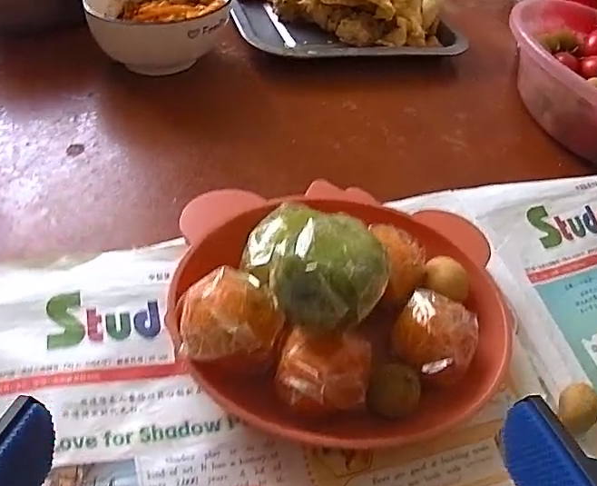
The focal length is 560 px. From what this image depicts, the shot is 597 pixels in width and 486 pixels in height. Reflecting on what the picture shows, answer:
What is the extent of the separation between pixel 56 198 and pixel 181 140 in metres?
0.09

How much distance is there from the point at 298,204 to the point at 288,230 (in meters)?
0.02

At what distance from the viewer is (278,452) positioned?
222 millimetres

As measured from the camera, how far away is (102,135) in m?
0.35

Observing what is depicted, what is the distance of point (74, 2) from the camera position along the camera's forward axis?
0.41 metres

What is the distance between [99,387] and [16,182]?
6.20 inches

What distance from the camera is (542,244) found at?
0.32 meters

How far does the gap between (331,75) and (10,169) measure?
0.821ft

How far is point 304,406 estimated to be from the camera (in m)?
0.21

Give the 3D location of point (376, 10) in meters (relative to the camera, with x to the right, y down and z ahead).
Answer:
(0.069, -0.203, 0.458)

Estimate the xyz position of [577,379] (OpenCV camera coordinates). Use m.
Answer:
(0.147, 0.071, 0.263)

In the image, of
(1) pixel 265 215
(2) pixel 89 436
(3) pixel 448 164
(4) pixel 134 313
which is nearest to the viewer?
(2) pixel 89 436

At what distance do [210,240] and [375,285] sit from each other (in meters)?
0.09

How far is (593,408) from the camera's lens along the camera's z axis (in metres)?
0.23

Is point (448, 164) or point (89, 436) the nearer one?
point (89, 436)

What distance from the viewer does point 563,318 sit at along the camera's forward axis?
0.950 ft

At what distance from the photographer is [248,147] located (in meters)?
0.36

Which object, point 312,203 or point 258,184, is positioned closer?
point 312,203

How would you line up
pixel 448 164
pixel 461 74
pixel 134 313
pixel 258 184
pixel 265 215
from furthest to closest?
pixel 461 74 → pixel 448 164 → pixel 258 184 → pixel 265 215 → pixel 134 313

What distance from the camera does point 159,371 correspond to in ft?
0.78

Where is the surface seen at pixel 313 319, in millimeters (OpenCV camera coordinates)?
(6, 28, 206)

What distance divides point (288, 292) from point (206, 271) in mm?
63

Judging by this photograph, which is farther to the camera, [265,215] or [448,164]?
[448,164]
